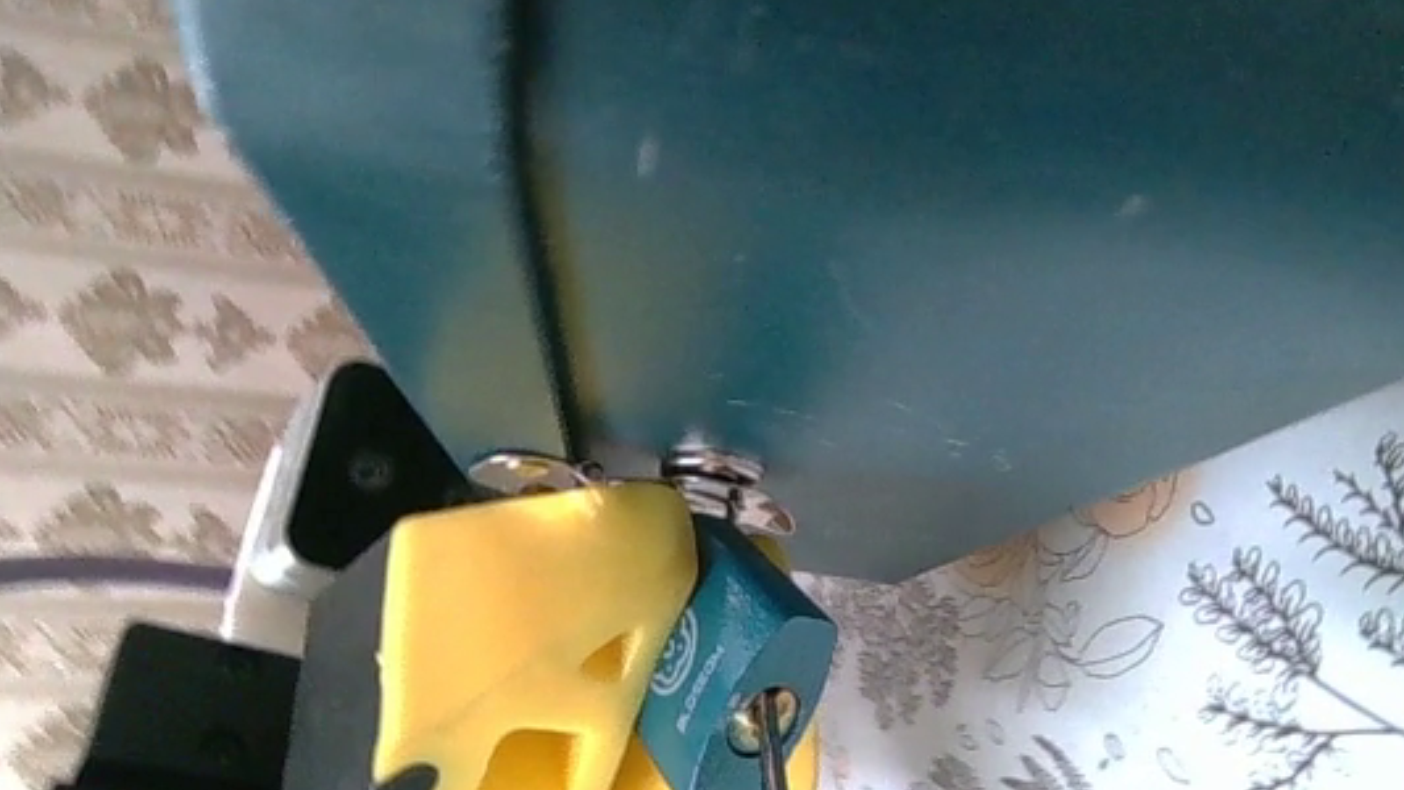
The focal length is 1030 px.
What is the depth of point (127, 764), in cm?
13.5
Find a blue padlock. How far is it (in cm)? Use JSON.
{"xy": [749, 633], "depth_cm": 10.0}
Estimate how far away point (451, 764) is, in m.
0.10
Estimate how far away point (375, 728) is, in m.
0.10
